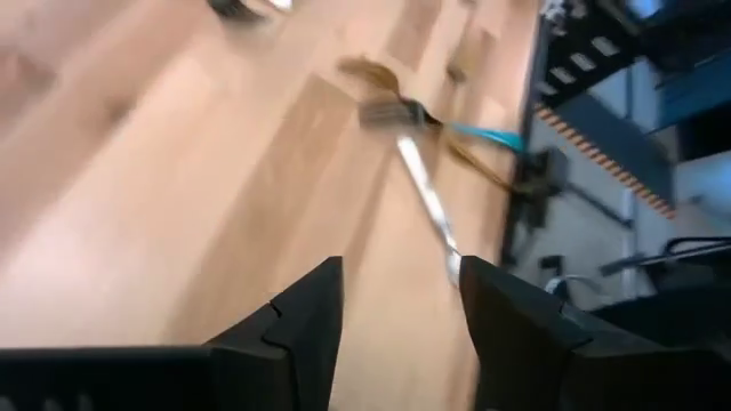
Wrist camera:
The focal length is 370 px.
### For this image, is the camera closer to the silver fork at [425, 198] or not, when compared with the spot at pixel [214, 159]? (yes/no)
No.

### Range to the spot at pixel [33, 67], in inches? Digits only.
9.1

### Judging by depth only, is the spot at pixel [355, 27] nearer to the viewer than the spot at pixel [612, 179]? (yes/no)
Yes.

